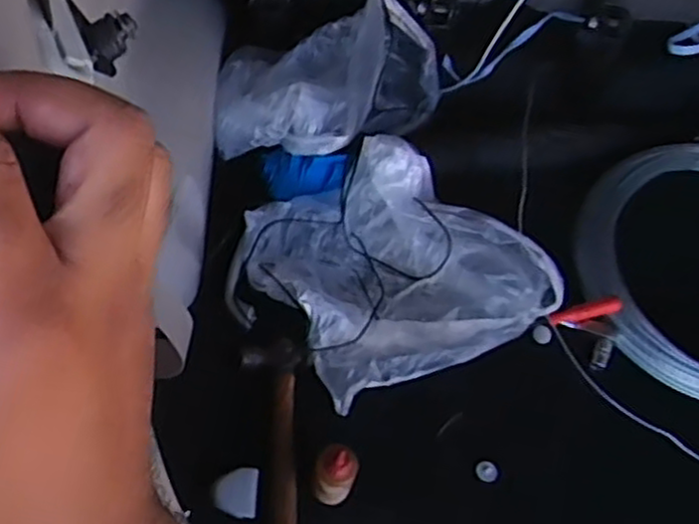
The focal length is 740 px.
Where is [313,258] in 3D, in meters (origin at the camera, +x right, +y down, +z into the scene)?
(-0.049, -0.005, 0.997)

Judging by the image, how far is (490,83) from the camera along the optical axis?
46.02 inches

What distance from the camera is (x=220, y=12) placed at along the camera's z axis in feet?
3.696

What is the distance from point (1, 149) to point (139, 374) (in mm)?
70

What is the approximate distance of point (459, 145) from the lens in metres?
1.165

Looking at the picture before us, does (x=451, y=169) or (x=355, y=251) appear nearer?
(x=355, y=251)

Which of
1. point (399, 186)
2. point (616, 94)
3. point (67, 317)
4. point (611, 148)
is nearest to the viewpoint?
point (67, 317)

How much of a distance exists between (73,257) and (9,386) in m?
0.034

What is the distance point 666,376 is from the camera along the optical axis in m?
0.986

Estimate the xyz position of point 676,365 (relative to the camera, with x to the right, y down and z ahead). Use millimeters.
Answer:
(425, 137, 1008)

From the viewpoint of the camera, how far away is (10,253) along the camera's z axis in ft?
0.524

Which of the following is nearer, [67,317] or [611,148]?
[67,317]

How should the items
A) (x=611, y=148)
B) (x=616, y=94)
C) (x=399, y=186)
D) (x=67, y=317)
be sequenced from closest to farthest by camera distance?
(x=67, y=317) < (x=399, y=186) < (x=611, y=148) < (x=616, y=94)

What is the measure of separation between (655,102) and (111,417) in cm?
137.6

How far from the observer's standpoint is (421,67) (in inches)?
45.27

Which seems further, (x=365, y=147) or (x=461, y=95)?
(x=461, y=95)

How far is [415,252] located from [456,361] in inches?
6.47

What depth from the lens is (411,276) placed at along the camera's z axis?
39.58 inches

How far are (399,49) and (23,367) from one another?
1.084m

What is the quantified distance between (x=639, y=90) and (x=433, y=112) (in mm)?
443

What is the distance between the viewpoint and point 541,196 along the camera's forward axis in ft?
3.665

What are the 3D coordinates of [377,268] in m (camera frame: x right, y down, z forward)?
(0.036, 0.010, 1.017)

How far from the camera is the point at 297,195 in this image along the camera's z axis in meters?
1.028
